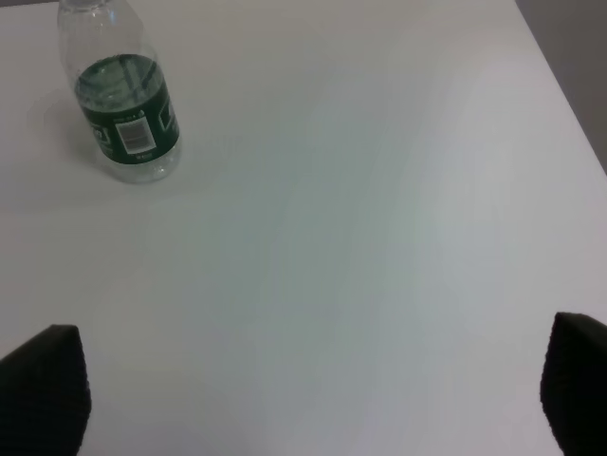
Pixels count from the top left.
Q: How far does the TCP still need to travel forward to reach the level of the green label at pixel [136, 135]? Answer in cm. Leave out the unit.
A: 29.0
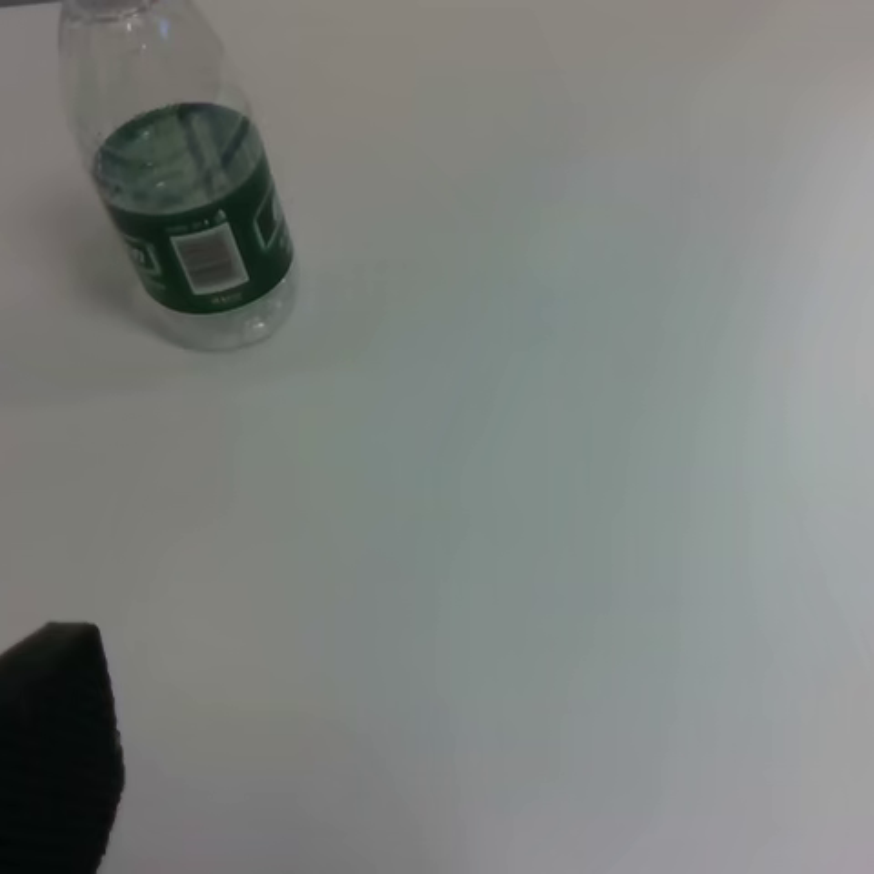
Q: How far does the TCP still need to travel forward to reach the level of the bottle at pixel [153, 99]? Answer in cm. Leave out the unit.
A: 27.0
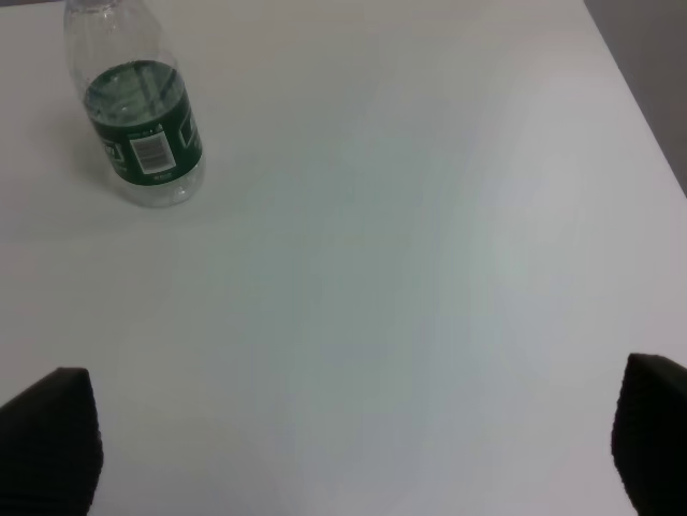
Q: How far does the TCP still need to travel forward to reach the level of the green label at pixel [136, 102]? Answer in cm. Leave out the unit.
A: 27.5
